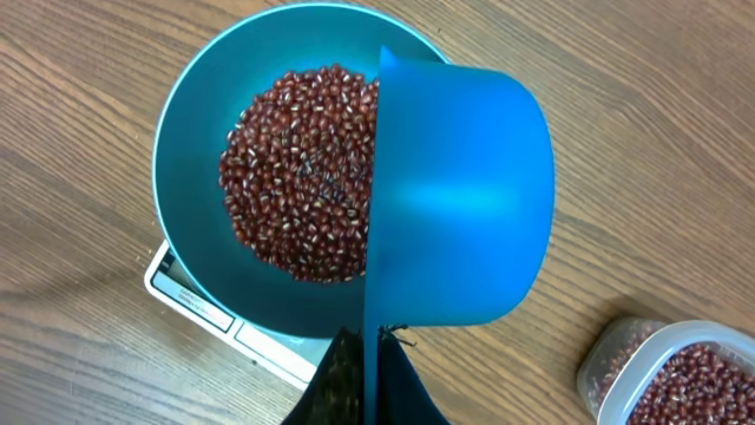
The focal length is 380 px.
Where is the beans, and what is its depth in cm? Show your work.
Location: (301, 177)
Opposite edges: (287, 271), (302, 72)
Size in the image = √((302 − 287)² + (271 − 72)²) = 200 px
Actual size ≈ 12.2 cm
Distance = focal length × actual size ÷ size in the image = 380 × 12.2 ÷ 200 = 23.2 cm
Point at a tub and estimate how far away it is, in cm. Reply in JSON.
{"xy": [673, 372], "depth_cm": 28.2}
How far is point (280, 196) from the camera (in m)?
0.236
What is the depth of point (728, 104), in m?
0.295
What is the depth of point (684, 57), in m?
0.291
